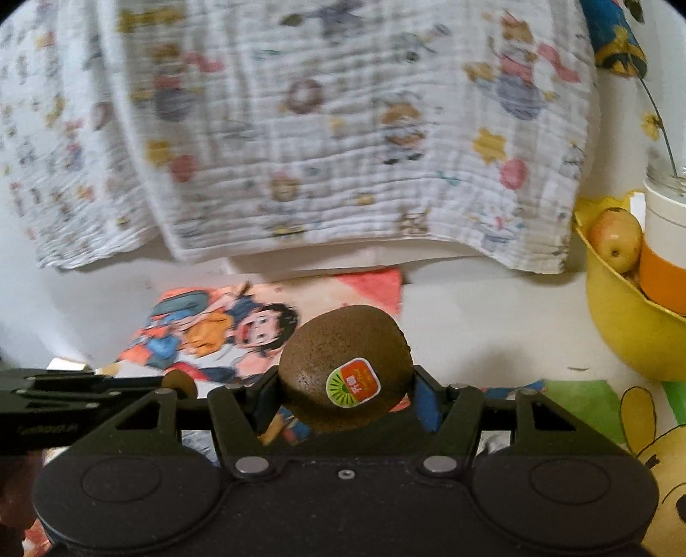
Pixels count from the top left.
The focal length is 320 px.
**Question:** Which side of the frame, right or left, would you cut away to lose the kiwi while keeping the reddish-yellow apple-like fruit at (615, 245)?
A. left
B. right
**Answer:** A.

**Question:** When painting this scene from back to front, would the reddish-yellow apple-like fruit at (615, 245) be painted after the kiwi?
A. yes
B. no
**Answer:** B.

**Question:** With only leftward moves allowed in the camera's view, which of the kiwi or the reddish-yellow apple-like fruit at (615, 245) should be moved to close the gap between them?
A. the reddish-yellow apple-like fruit
B. the kiwi
**Answer:** A.

**Question:** If this scene were split into depth-ordered layers for compositing, would the layer for the reddish-yellow apple-like fruit at (615, 245) sit below the layer for the kiwi?
A. yes
B. no
**Answer:** A.

